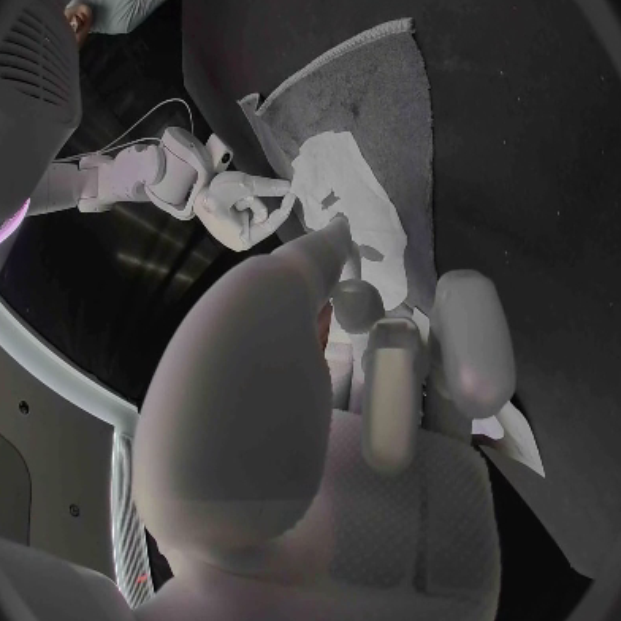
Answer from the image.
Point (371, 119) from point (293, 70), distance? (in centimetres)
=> 8.8 centimetres
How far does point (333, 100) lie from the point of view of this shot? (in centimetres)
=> 13.8 centimetres
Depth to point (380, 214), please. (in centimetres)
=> 19.0 centimetres
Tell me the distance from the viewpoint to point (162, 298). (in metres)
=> 1.141 metres
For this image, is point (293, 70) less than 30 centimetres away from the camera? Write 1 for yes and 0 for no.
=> 1
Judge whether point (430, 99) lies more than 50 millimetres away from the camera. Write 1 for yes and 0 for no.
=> 1
